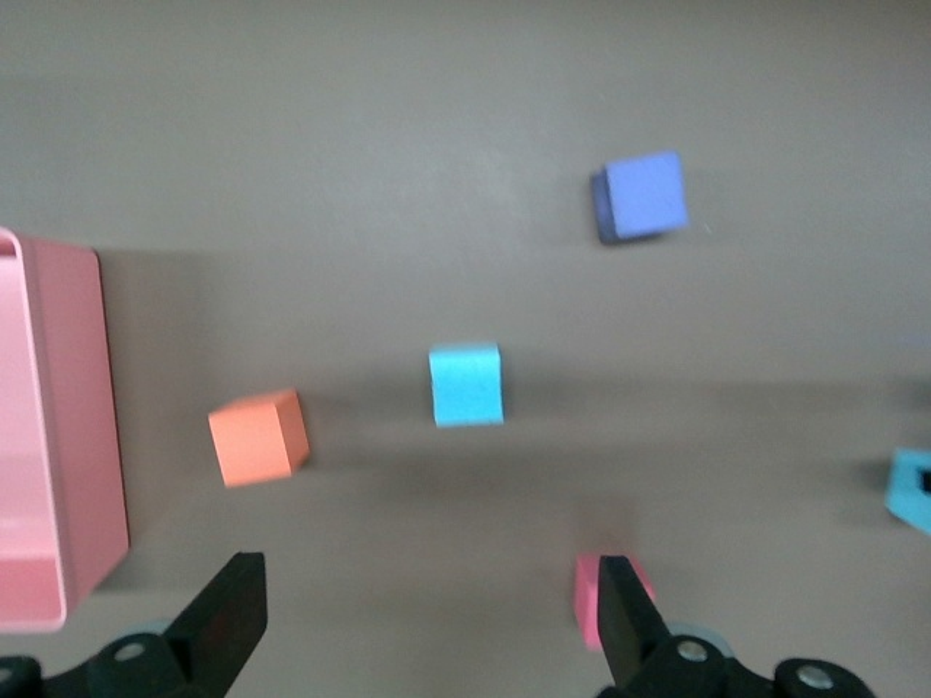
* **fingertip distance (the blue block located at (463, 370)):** 12.2 in
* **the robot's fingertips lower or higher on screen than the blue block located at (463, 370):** lower
